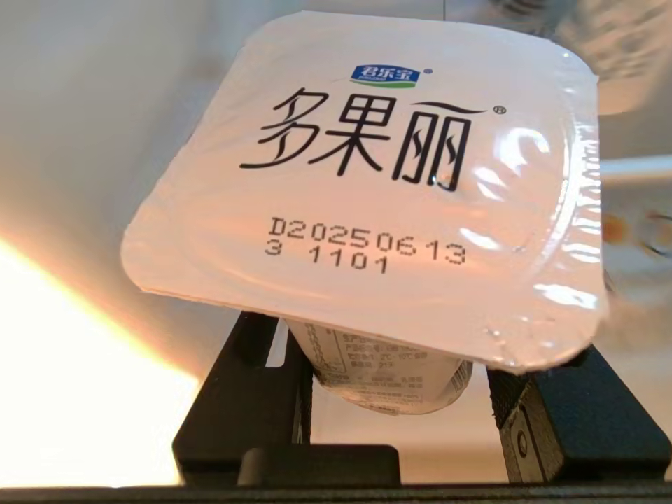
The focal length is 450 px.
Seen from the camera, the point at column 330, row 430 lies at a depth of 314 mm.
The point at column 647, row 202 sits 361 mm from the camera.
From where the picture was taken, the point at column 425, row 468 is about 339 mm away.
The segment joining the point at column 330, row 430 and the point at column 647, row 138 has a length of 335 mm.
The point at column 374, row 430 appears at a camera distance of 320 mm.
The estimated distance from the point at column 425, row 468 to the point at column 638, row 280 is 212 mm.
Relative to the camera, the point at column 635, row 282 sits at a depth of 327 mm.
The point at column 647, row 138 is at a depth of 353 mm.
